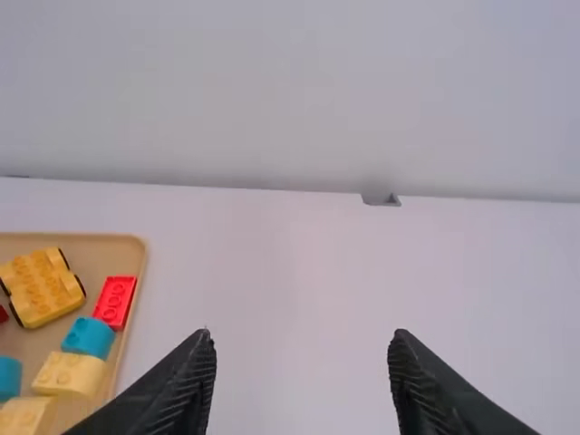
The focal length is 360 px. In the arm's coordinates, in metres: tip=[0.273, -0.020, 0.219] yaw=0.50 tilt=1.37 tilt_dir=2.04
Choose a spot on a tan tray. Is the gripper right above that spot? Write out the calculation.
Tan tray: at (97, 257)
Spot straight below the gripper: below the picture
Error right in the picture ~ -0.216 m
Error up in the picture ~ 0.258 m
Picture right, in the arm's axes = (cos(yaw), sin(yaw)) = (cos(0.50), sin(0.50)) = (0.878, 0.479)
Picture up, in the arm's axes = (-sin(yaw), cos(yaw)) = (-0.479, 0.878)
Move = error right * picture right + error up * picture up = -0.216 * (0.878, 0.479) + 0.258 * (-0.479, 0.878) = (-0.313, 0.123) m
Target = tip + move = (0.273, -0.020) + (-0.313, 0.123) = (-0.040, 0.103) m
Distance to move = sqrt((-0.313)**2 + 0.123**2) = 0.336 m
Lined up (within 0.02 m)? 0.336 >= 0.02, so no
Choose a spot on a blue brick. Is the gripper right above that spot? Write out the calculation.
Blue brick: at (89, 337)
Spot straight below the gripper: below the picture
Error right in the picture ~ -0.169 m
Error up in the picture ~ 0.139 m
Picture right, in the arm's axes = (cos(yaw), sin(yaw)) = (cos(0.50), sin(0.50)) = (0.878, 0.479)
Picture up, in the arm's axes = (-sin(yaw), cos(yaw)) = (-0.479, 0.878)
Move = error right * picture right + error up * picture up = -0.169 * (0.878, 0.479) + 0.139 * (-0.479, 0.878) = (-0.215, 0.041) m
Target = tip + move = (0.273, -0.020) + (-0.215, 0.041) = (0.058, 0.021) m
Distance to move = sqrt((-0.215)**2 + 0.041**2) = 0.219 m
Lined up (within 0.02 m)? 0.219 >= 0.02, so no
